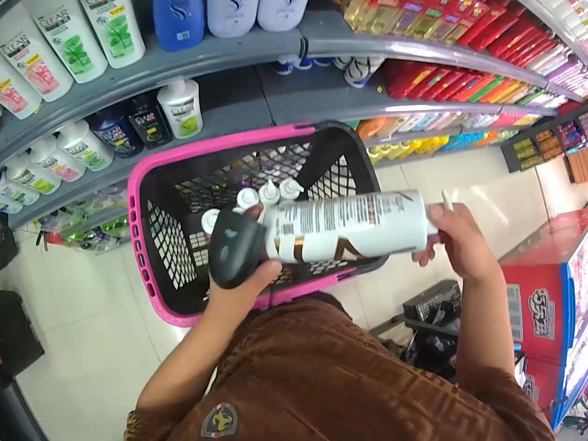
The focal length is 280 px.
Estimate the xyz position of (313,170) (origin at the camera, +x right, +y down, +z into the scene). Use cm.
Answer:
(6.1, -15.8, 86.4)

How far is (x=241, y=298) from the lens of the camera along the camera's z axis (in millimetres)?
322

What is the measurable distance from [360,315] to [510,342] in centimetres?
131.3

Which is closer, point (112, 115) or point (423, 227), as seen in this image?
point (423, 227)

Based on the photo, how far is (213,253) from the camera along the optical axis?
30.7 cm

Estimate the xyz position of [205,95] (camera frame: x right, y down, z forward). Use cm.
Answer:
(-24.1, -34.9, 67.5)

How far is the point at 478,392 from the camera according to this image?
24.7 centimetres

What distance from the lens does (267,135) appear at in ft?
1.948

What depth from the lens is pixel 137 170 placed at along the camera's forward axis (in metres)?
0.505

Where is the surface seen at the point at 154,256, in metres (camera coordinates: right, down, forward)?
(-0.314, 0.075, 0.560)

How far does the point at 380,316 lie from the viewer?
1.577m

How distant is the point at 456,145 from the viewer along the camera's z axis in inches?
63.04

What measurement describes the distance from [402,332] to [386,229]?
4.522 ft

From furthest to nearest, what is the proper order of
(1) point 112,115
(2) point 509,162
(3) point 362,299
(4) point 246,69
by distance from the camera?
(2) point 509,162
(3) point 362,299
(4) point 246,69
(1) point 112,115

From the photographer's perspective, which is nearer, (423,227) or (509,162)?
(423,227)

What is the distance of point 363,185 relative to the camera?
68.6cm

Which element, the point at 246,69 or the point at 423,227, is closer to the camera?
the point at 423,227

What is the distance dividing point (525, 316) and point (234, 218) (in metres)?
2.195

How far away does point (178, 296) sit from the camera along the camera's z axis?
2.054 feet

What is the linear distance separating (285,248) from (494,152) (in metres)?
2.484

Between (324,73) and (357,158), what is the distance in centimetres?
37.1

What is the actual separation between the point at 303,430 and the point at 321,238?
201 millimetres

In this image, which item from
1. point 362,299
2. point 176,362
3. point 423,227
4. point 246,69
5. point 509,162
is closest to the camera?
point 423,227
